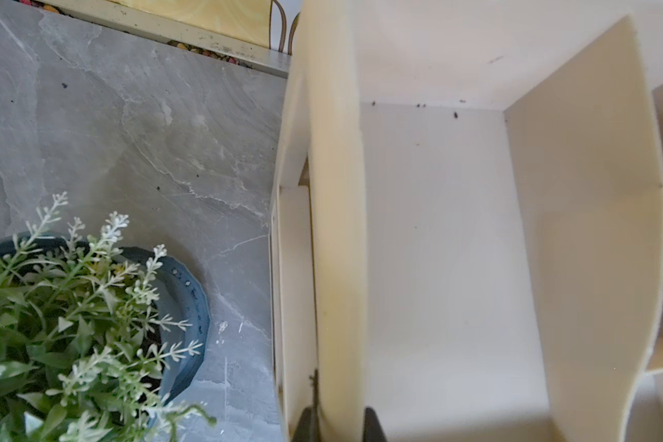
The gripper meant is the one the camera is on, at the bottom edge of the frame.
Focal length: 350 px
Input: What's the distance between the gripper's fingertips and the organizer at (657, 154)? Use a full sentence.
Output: The separation between the fingertips and the organizer measures 121 mm.
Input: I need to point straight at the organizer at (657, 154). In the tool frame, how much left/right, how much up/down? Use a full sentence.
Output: Aligning the claw with the organizer at (657, 154) in the tool frame takes 96 mm to the right and 61 mm up.
